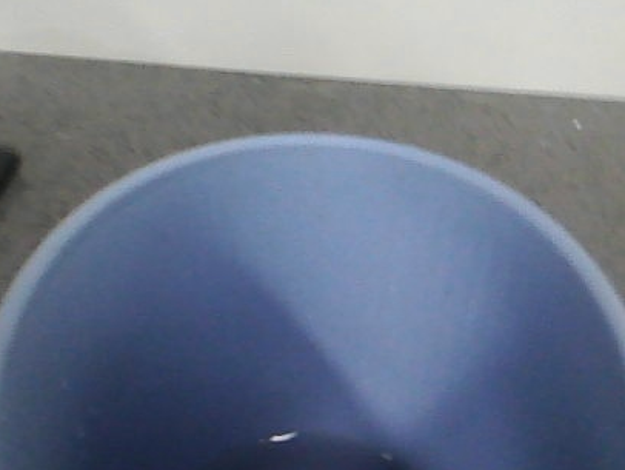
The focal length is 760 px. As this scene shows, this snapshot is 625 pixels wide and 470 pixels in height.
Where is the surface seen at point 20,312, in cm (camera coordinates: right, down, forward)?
(-3.4, 0.9, 9.0)

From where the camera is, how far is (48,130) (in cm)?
34.4

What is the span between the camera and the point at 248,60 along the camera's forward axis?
39.5cm

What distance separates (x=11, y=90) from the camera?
1.209 ft

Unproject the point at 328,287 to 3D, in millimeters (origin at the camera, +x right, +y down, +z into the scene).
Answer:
(3, 9, 132)

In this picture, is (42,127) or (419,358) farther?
(42,127)

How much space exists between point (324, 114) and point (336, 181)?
0.828ft

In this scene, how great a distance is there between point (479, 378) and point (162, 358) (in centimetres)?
5.0

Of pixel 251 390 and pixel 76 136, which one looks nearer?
pixel 251 390

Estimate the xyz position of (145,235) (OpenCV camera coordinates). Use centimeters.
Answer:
(-2.5, 0.0, 11.1)

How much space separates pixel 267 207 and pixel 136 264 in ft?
0.08

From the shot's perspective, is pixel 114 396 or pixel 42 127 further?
pixel 42 127

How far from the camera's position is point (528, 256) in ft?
0.36

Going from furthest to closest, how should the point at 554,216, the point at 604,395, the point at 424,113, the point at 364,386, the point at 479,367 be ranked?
the point at 424,113, the point at 554,216, the point at 364,386, the point at 479,367, the point at 604,395

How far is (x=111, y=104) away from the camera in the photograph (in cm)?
36.5

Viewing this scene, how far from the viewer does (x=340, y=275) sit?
13.0cm

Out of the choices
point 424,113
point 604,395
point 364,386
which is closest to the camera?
point 604,395

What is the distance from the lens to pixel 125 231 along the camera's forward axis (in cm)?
10.8

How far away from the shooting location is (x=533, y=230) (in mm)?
107

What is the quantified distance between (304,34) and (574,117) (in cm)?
14.1

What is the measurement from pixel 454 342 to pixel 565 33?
0.29 m

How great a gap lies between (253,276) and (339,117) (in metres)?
0.25

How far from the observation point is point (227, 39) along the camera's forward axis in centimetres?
38.8
